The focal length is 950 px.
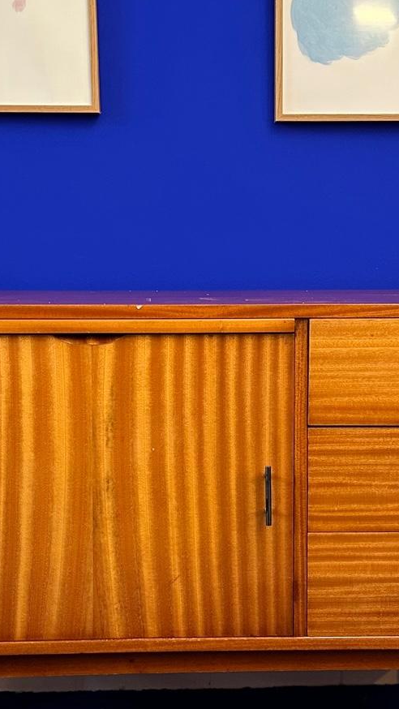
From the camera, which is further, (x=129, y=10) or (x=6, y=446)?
(x=129, y=10)

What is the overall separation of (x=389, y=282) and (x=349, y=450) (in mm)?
555

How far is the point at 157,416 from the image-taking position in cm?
138

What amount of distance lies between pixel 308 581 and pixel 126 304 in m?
0.49

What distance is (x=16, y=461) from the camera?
4.55ft

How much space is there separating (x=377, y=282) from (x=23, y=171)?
0.71m

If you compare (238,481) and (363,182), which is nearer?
(238,481)

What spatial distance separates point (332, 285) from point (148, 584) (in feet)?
2.41

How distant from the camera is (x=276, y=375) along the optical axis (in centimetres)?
138

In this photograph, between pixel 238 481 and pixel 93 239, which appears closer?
pixel 238 481

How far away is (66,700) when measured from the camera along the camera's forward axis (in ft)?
6.02

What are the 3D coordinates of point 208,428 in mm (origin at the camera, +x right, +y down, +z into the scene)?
(13, 110, 1382)

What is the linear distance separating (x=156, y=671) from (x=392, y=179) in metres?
1.01

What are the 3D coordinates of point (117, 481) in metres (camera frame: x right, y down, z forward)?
(-0.12, 0.19, 1.39)

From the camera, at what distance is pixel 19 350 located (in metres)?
1.37

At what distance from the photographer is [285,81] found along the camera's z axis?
180cm

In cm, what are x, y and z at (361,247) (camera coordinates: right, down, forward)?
(32, -21, 184)

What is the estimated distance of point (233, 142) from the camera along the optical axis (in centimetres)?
183

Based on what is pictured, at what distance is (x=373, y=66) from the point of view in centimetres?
179

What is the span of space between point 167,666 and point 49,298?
60 cm

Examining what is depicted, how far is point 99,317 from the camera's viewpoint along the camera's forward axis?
137 centimetres
